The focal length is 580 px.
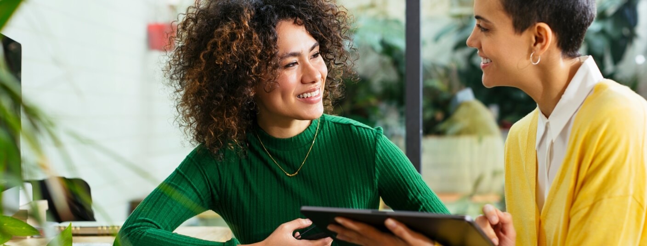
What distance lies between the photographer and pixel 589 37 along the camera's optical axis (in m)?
2.86

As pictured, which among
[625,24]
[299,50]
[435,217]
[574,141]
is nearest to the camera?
[435,217]

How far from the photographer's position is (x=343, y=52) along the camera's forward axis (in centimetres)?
170

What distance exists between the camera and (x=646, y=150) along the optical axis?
1.13 meters

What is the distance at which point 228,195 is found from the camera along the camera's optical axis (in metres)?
1.51

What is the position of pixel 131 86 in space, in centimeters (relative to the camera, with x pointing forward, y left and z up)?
(297, 98, 18)

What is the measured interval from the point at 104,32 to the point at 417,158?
1.58 meters

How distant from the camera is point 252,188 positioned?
151cm

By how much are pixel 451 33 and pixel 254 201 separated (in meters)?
1.84

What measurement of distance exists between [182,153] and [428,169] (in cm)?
138

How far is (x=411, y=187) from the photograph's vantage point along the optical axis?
4.77 ft

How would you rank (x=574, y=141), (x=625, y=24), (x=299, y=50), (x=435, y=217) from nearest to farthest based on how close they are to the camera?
(x=435, y=217)
(x=574, y=141)
(x=299, y=50)
(x=625, y=24)

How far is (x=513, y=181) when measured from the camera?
1.48m

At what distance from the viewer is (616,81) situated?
9.23 feet

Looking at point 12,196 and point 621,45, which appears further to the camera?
point 621,45

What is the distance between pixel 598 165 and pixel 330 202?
2.11 ft

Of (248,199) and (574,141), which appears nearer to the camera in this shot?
(574,141)

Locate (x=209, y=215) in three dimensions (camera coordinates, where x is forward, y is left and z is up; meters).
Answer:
(2.92, 0.57, -0.46)

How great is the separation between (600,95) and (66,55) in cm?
207

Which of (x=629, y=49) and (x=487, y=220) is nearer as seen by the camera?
(x=487, y=220)

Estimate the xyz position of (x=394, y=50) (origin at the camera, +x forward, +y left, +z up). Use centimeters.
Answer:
(296, -36, 37)

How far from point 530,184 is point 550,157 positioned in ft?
0.28

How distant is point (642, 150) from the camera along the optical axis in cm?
113
